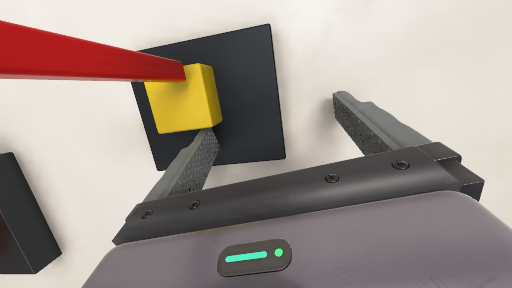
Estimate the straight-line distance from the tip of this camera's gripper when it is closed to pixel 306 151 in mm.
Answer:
51

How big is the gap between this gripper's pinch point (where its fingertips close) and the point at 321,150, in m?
0.061

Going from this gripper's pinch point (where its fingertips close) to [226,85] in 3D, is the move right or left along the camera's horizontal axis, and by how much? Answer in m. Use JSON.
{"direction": "left", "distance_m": 0.041}

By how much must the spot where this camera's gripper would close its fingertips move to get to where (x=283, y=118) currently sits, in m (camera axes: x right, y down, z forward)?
(0.013, -0.005, 0.015)

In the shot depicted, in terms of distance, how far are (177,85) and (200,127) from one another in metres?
0.037

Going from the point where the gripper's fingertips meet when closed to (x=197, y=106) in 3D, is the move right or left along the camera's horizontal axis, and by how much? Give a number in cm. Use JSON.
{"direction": "left", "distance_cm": 6.1}

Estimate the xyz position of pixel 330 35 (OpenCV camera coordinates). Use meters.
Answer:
(0.064, -0.094, 0.174)

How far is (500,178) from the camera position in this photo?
188 millimetres

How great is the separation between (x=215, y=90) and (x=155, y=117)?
0.055 meters

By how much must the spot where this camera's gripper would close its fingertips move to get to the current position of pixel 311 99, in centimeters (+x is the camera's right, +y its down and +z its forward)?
(3.8, -2.2, 0.6)

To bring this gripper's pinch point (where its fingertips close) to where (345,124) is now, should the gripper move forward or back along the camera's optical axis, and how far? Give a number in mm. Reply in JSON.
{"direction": "back", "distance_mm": 36}

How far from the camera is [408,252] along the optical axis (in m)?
0.041

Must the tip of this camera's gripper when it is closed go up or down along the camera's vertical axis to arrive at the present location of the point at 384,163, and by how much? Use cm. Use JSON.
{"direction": "down", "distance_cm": 2.6}

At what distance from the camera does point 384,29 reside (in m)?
0.167

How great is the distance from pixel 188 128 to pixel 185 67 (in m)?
0.047

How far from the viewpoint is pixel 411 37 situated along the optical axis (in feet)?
0.546

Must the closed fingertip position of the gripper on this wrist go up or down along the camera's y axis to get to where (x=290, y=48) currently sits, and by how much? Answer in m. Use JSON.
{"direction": "up", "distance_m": 0.066}

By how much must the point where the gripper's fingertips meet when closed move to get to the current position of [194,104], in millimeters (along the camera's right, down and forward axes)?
(-63, -12, -24)

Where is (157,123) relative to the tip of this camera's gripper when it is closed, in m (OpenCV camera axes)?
(-0.097, 0.003, -0.015)

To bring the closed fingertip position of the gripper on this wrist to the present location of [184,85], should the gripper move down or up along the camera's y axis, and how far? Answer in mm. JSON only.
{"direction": "up", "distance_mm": 26}
